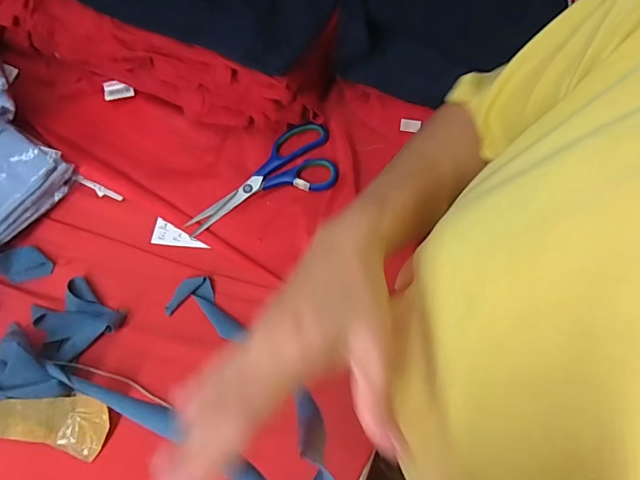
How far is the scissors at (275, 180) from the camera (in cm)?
49.1
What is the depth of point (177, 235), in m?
0.476
